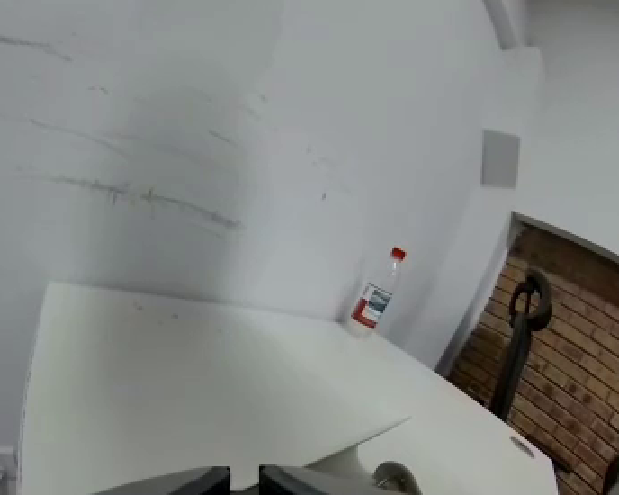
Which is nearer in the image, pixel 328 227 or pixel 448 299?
pixel 328 227

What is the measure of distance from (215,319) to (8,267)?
30.5cm

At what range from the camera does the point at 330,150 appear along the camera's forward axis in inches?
22.09

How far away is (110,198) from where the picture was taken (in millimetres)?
308

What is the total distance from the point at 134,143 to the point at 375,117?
509 millimetres

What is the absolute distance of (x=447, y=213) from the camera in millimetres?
1043

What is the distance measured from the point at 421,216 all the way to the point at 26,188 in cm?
96.9

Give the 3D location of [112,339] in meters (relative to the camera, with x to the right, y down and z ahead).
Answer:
(-0.197, 0.085, 0.215)

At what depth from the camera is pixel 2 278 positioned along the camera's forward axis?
0.700 ft

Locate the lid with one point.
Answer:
(400,477)

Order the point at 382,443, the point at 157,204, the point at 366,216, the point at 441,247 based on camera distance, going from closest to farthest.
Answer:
the point at 382,443
the point at 157,204
the point at 366,216
the point at 441,247

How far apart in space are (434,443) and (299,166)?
0.495 metres

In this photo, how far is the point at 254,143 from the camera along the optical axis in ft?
1.460

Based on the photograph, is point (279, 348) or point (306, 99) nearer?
point (279, 348)

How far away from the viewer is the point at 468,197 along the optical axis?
1165 millimetres

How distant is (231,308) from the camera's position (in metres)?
0.457

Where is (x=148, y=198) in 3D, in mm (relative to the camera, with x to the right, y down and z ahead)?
(-219, -79, 345)

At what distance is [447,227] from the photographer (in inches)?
42.42
